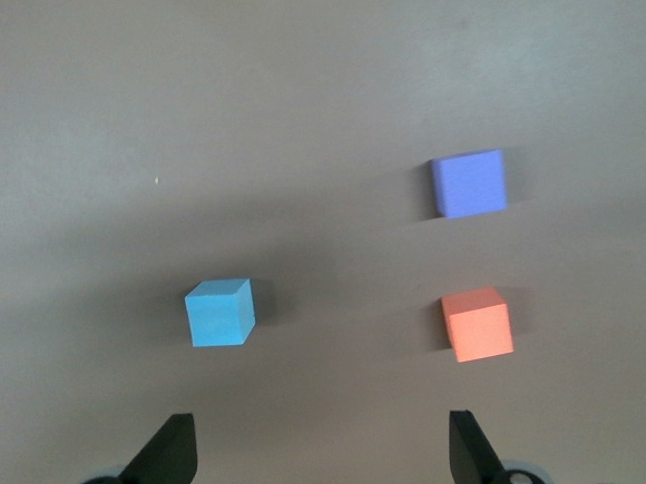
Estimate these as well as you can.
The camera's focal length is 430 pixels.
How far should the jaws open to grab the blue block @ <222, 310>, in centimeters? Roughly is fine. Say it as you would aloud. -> Eight centimetres.
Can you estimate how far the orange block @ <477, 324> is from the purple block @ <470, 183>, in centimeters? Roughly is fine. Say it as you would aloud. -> Sixteen centimetres.
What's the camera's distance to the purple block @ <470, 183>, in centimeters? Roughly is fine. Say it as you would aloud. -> Forty-three centimetres.
